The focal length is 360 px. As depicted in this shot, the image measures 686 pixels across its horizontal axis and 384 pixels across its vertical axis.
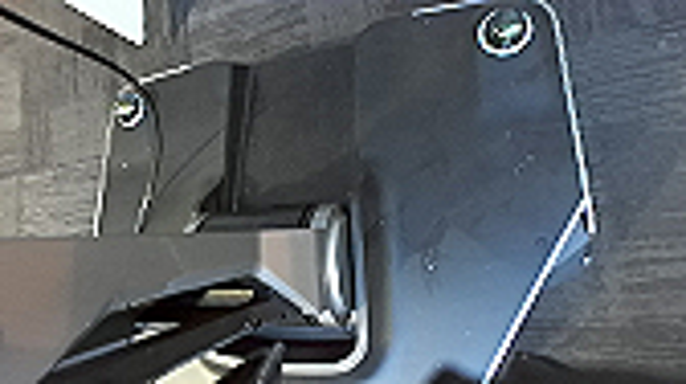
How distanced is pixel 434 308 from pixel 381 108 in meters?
0.236

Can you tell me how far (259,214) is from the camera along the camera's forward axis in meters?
0.380

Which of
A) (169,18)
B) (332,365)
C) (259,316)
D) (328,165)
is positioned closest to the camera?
(259,316)

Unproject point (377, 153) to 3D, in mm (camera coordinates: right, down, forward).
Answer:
(53, -50, 422)

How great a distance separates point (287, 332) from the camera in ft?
1.418

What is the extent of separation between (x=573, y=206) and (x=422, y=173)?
15.0cm

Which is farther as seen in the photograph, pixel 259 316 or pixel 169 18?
pixel 169 18

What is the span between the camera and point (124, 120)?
1.836 feet

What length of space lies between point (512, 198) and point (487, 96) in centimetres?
11.7

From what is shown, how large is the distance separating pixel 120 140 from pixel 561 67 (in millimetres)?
612

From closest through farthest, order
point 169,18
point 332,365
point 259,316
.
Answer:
point 259,316
point 332,365
point 169,18

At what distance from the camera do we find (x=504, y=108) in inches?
15.19

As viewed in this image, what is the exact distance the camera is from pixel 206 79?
53.3cm

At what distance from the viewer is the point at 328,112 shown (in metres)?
0.495

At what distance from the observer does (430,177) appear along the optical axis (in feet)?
1.301

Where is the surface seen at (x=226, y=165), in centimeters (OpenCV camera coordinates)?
(-14.8, -4.1, 49.5)

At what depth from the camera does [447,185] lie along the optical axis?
38.9 cm

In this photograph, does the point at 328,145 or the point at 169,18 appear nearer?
the point at 328,145

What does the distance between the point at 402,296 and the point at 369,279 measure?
0.039 metres

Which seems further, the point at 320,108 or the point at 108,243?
the point at 320,108

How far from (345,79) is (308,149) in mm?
113

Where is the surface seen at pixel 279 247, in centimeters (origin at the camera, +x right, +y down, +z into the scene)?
(-4.1, 4.0, 27.4)

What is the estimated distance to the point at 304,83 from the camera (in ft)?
1.718
